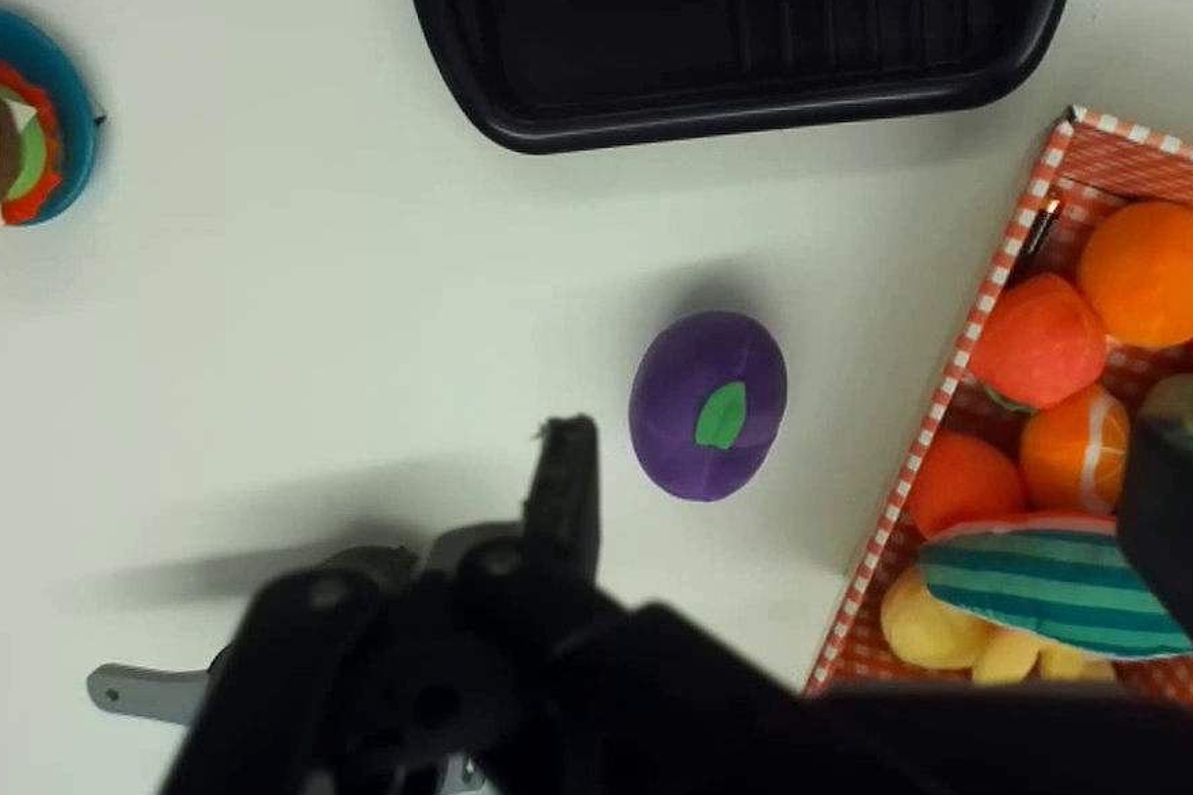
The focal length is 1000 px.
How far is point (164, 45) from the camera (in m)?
0.445
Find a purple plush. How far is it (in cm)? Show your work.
Position in the image: (710, 376)
Endpoints: (675, 496), (736, 314)
Apparent size = sqrt((736 - 675)^2 + (496 - 314)^2) = 192 px
Physical size ≈ 8.2 cm
Depth = focal length * physical size / apparent size = 1000 * 8.2 / 192 = 42.7 cm
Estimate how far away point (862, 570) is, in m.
0.374
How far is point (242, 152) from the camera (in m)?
0.456
